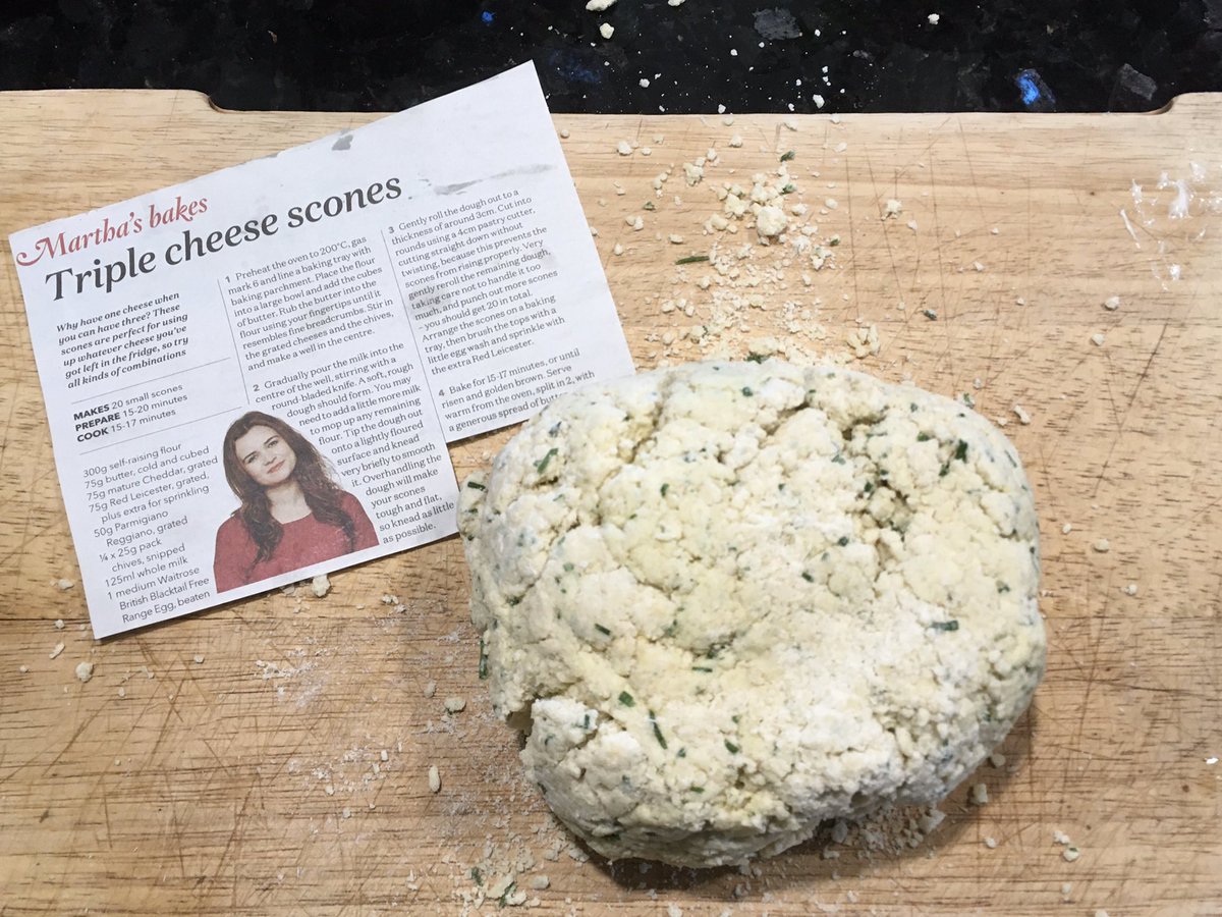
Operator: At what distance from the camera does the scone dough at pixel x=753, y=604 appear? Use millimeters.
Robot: approx. 260mm
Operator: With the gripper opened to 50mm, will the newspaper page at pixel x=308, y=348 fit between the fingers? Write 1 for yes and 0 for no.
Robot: 0
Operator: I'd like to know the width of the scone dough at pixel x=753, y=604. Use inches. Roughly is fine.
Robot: approx. 5in
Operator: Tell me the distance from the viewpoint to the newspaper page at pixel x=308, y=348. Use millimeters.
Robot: approx. 329mm
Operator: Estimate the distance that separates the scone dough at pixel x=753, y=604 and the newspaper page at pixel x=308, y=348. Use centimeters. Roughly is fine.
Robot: approx. 15cm
